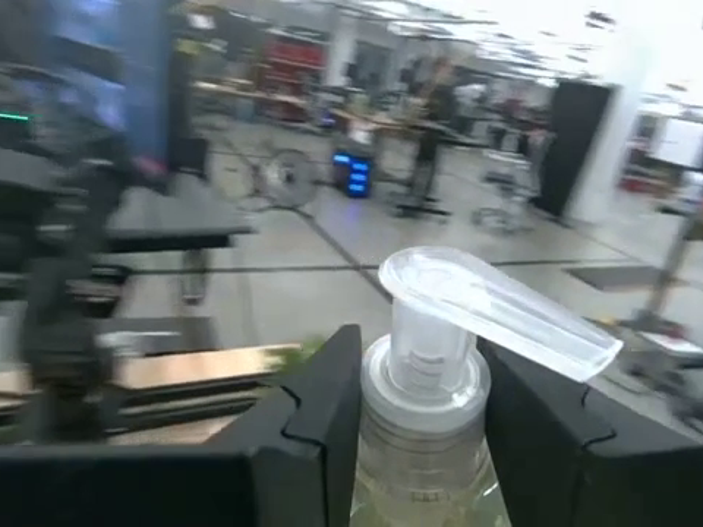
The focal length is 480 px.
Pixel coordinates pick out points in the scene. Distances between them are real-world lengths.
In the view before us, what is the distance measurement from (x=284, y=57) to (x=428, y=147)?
178.7 centimetres

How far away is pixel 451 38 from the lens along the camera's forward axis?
5.012 m

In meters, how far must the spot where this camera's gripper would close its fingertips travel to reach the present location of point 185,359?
0.851

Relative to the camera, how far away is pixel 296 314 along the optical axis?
9.509ft

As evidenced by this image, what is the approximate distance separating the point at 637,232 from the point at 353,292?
370.5cm

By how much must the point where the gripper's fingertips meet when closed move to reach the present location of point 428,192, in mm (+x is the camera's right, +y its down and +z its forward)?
(836, -797, 5062)

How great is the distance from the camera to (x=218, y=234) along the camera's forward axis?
43.94 inches

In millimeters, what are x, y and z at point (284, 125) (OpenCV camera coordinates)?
(-721, -1511, 5213)

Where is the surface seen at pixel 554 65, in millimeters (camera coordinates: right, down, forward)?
(2189, -2136, 4988)

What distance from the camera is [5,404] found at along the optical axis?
673mm

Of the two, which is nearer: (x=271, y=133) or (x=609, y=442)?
(x=609, y=442)

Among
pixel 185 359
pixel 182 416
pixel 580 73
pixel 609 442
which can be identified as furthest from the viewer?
pixel 580 73

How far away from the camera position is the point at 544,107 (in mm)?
5128

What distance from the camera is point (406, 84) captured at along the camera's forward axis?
5138 mm

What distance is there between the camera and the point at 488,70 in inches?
200.04

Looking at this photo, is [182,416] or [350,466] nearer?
[350,466]

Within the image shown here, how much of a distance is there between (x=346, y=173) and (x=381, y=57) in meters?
1.282

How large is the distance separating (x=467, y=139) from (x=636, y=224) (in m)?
2.107

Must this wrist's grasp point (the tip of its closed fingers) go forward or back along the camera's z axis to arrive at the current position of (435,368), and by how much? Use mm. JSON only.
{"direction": "back", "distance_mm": 27}

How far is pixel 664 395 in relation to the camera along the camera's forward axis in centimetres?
260.7

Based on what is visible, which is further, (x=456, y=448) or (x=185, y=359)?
(x=185, y=359)

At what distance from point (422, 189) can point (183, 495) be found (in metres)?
5.254

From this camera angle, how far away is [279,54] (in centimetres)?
502.3

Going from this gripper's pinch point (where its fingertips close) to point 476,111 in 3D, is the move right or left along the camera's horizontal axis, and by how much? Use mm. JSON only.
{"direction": "right", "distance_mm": 1382}

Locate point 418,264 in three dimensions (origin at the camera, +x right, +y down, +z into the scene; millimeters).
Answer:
(12, 0, 84)

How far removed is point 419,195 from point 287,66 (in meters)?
1.963

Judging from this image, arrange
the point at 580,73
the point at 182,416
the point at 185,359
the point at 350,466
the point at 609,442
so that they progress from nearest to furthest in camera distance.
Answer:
the point at 609,442 → the point at 350,466 → the point at 182,416 → the point at 185,359 → the point at 580,73
